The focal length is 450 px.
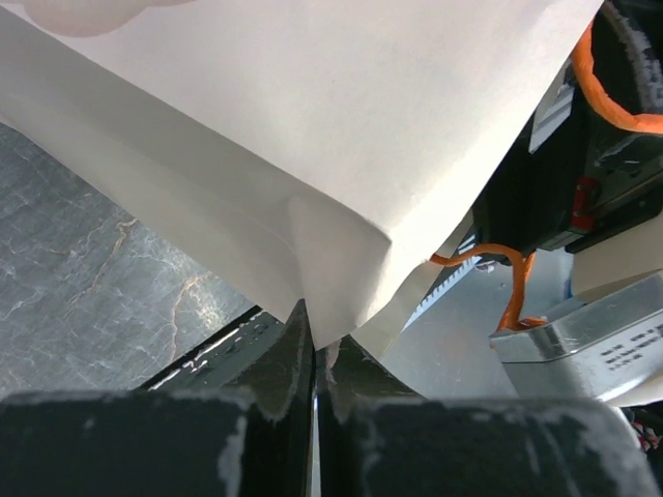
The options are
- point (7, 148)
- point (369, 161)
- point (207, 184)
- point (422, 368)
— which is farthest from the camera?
point (422, 368)

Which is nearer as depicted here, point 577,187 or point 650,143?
point 650,143

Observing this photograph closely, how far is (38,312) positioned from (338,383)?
0.273m

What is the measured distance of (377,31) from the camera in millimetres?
87

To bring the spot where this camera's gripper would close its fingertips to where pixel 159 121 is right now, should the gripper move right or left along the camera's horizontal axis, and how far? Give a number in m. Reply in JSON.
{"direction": "left", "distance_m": 0.032}

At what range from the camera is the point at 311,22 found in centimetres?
8.7

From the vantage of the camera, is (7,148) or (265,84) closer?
(265,84)

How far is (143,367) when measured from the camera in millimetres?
327

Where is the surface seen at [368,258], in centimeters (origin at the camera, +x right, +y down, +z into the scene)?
(0.7, 0.2, 8.9)

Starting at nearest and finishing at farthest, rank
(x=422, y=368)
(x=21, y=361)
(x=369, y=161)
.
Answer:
(x=369, y=161)
(x=21, y=361)
(x=422, y=368)

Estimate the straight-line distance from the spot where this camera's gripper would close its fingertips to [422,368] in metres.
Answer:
0.433

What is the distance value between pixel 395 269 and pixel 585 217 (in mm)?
101

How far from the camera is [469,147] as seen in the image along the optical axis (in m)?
0.088

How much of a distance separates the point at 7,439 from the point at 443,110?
8.2 cm

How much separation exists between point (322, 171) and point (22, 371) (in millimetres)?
287

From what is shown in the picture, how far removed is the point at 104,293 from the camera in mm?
302

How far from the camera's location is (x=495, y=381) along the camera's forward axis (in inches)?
26.66

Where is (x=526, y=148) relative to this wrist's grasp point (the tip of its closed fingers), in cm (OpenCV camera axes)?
(9.4, -6.4, 5.6)

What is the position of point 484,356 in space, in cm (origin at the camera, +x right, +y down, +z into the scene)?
(21.7, 15.4, 64.1)

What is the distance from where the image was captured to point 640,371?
11.5 centimetres

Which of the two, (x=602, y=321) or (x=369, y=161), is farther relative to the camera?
(x=602, y=321)

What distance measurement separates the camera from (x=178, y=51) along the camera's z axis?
0.089 metres

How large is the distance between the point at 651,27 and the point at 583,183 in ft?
0.173

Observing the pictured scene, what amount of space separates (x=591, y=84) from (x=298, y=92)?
0.265 feet

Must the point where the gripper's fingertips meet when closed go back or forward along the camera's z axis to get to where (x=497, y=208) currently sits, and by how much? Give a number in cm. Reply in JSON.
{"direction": "forward", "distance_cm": 5.0}

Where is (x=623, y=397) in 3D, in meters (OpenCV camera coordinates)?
(0.075, 0.038, 0.116)

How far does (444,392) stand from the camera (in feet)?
1.931
